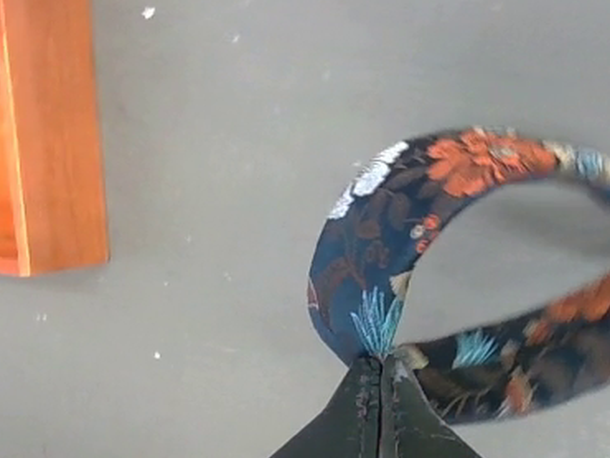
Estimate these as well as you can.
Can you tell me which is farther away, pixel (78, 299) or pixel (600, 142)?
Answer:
pixel (78, 299)
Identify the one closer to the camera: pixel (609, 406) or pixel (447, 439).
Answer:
pixel (447, 439)
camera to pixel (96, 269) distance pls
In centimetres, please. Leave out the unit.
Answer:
36.0
